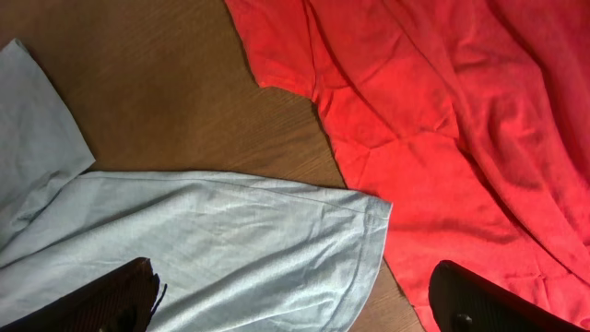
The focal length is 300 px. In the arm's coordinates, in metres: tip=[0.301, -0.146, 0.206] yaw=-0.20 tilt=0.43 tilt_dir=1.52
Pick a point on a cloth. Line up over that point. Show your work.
Cloth: at (445, 82)
Spot straight below the gripper: (307, 198)
Error right in the image ≈ 0.132 m
Error up in the image ≈ 0.114 m
Image right, in the arm's axes = (cos(yaw), sin(yaw)) = (cos(-0.20), sin(-0.20)) = (0.980, -0.199)
Image up, in the arm's axes = (-sin(yaw), cos(yaw)) = (0.199, 0.980)
Move = error right × image right + error up × image up = 0.132 × (0.980, -0.199) + 0.114 × (0.199, 0.980) = (0.152, 0.085) m
New position = tip + move = (0.301, -0.146) + (0.152, 0.085) = (0.453, -0.061) m
Distance to move = √(0.152² + 0.085²) = 0.174 m
Lined up to begin with (within 0.02 m)? 0.174 ≥ 0.02, so no
